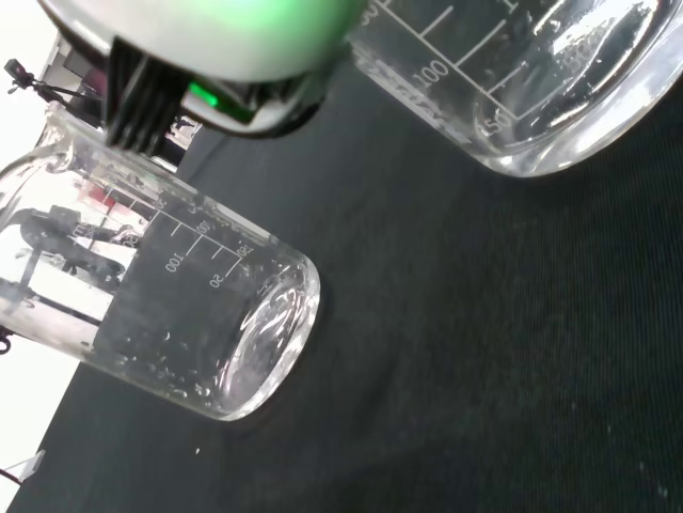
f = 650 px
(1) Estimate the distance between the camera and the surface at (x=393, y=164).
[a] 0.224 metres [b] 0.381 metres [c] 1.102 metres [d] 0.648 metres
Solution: a
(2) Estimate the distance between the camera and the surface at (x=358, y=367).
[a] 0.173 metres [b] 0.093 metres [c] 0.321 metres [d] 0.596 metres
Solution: a
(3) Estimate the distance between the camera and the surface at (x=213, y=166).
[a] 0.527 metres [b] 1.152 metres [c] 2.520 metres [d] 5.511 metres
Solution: a
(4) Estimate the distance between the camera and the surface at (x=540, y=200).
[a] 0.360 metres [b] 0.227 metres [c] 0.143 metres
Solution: c
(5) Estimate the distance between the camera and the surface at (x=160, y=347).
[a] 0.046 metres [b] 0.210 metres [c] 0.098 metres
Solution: b
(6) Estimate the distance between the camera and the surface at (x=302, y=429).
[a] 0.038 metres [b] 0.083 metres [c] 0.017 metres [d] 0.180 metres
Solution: d
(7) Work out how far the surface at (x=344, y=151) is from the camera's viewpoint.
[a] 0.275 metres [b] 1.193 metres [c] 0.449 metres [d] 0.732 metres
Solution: a
